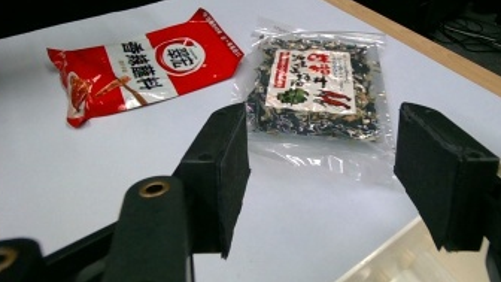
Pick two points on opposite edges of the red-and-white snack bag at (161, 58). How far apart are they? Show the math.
Actual span ≈ 21.0 cm
Edge pixels: (64, 87), (230, 39)
Apparent span = √((230 − 64)² + (87 − 39)²) = 173 px
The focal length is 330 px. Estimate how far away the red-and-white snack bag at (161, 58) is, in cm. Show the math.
Depth = focal length × actual span / apparent span = 330 × 21.0 / 173 = 40.1 cm
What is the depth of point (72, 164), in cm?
31.1
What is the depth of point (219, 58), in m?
0.437
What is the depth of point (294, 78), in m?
0.391
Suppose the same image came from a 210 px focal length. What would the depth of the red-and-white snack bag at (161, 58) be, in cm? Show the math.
Depth = focal length × actual span / apparent span = 210 × 21.0 / 173 = 25.5 cm
